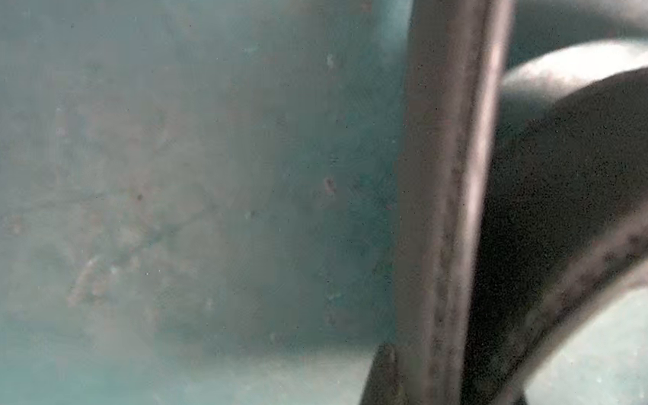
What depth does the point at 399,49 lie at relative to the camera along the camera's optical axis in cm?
9.0

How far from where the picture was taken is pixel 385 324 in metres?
0.11

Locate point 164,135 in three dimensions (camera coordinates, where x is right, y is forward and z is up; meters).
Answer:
(-0.029, 0.102, 0.013)

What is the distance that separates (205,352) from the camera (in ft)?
0.40

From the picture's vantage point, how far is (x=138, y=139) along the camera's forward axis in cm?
10.3

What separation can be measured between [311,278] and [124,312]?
3.9cm

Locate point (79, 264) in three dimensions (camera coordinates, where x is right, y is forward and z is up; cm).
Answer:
(-4.7, 11.5, -1.0)

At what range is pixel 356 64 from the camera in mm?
92

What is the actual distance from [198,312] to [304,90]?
0.05 m

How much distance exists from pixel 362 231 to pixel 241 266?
0.083 ft

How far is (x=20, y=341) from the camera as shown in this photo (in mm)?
124

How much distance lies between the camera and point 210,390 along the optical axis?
4.92 inches

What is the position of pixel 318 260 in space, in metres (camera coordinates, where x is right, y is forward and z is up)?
(0.000, 0.109, -0.010)

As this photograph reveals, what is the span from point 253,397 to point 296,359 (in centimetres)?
1.3

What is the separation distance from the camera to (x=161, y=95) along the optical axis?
0.10 metres

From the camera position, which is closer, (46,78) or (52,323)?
(46,78)

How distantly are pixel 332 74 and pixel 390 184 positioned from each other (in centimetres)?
2.3

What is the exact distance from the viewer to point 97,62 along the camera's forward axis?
0.10 meters

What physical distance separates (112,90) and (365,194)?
0.05 meters

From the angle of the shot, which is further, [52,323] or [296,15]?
[52,323]
